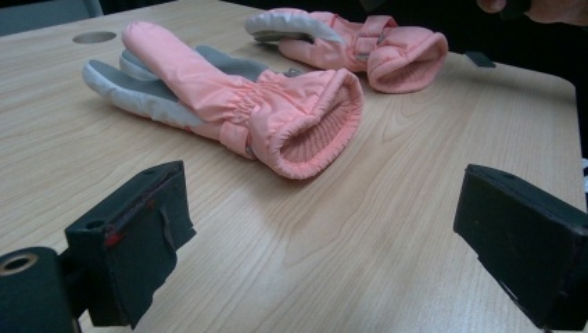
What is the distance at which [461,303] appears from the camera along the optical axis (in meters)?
0.134

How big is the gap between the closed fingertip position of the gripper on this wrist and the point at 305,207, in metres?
0.063

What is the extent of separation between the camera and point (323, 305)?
131mm

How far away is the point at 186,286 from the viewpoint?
0.446ft

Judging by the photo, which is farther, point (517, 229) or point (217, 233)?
point (217, 233)

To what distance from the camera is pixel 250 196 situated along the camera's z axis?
18.0cm

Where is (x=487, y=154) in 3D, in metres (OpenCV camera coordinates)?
(0.141, -0.009, 0.219)

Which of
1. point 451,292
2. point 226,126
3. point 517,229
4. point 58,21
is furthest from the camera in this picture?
point 58,21

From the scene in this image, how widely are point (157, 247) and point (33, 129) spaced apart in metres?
0.224

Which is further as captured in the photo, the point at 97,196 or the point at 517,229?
the point at 97,196

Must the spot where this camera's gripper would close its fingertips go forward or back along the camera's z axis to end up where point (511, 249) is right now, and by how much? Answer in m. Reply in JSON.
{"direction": "back", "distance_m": 0.040}

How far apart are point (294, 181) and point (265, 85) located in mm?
69

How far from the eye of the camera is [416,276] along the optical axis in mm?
143

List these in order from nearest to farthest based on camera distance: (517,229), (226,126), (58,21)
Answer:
(517,229) → (226,126) → (58,21)

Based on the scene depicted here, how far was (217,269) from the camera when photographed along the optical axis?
14.3 centimetres

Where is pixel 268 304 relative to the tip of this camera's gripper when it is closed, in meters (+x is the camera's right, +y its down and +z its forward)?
(-0.021, 0.053, 0.017)

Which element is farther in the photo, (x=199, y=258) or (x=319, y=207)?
(x=319, y=207)

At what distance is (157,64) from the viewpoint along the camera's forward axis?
0.199 meters

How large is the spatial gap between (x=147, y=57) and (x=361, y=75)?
205 mm

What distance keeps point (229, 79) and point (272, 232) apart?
0.356 ft

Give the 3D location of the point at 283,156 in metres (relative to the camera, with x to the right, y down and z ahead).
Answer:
(-0.006, -0.006, 0.174)

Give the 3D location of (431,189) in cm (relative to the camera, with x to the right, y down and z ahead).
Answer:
(8.7, 1.4, 18.9)

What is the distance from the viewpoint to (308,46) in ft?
1.050

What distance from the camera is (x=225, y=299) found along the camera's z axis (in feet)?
0.433

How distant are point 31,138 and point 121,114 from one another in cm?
6.1

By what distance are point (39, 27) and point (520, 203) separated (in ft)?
5.692

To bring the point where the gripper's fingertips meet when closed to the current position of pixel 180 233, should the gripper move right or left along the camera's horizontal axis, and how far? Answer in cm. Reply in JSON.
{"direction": "left", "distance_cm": 4.3}
